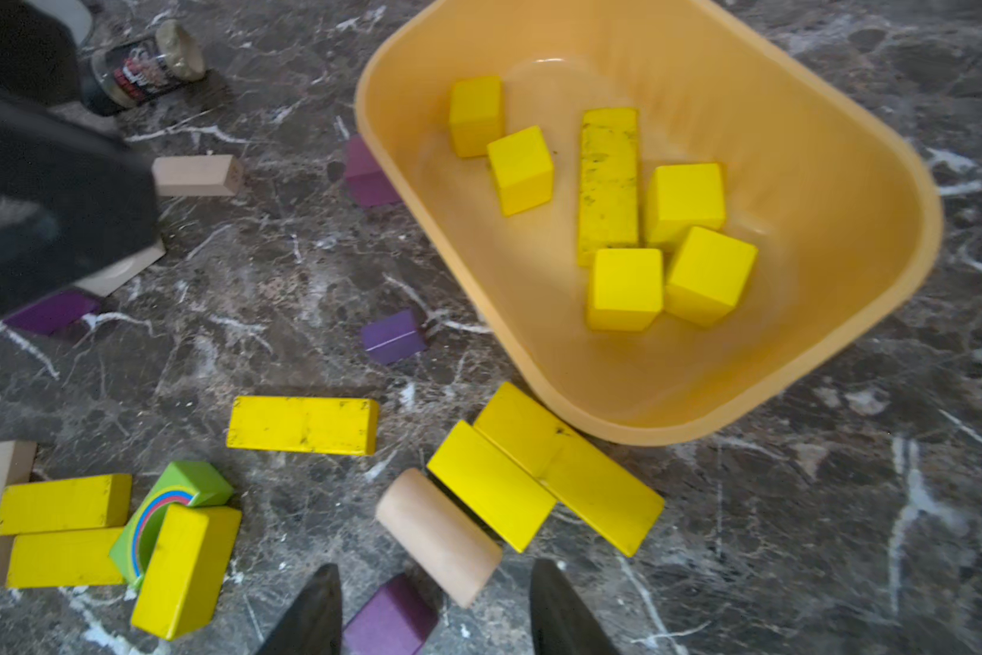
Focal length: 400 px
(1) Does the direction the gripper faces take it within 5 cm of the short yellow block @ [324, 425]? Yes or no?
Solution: no
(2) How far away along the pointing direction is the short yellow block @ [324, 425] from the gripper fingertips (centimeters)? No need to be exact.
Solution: That'd be 13 cm.
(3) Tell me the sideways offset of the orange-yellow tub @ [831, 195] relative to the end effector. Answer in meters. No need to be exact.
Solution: Roughly 0.17 m right for the orange-yellow tub @ [831, 195].
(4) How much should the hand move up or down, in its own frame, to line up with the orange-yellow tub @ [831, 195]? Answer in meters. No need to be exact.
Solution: The up/down move of the end effector in its own frame that lines it up with the orange-yellow tub @ [831, 195] is 0.07 m up.
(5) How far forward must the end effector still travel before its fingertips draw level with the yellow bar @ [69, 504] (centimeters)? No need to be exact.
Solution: Around 12 cm to go.
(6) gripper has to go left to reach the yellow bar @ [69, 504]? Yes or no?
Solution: yes
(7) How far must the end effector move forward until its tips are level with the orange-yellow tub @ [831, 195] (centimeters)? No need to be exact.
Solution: About 12 cm along the axis.
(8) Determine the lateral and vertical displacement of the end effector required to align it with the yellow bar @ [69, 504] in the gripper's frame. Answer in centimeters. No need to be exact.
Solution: The in-plane displacement from the gripper axis to the yellow bar @ [69, 504] amounts to 23 cm left and 11 cm down.
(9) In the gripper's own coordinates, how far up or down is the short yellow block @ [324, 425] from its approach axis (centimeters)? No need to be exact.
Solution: For the arm to point straight at the short yellow block @ [324, 425], its up/down shift in gripper coordinates is 5 cm down.
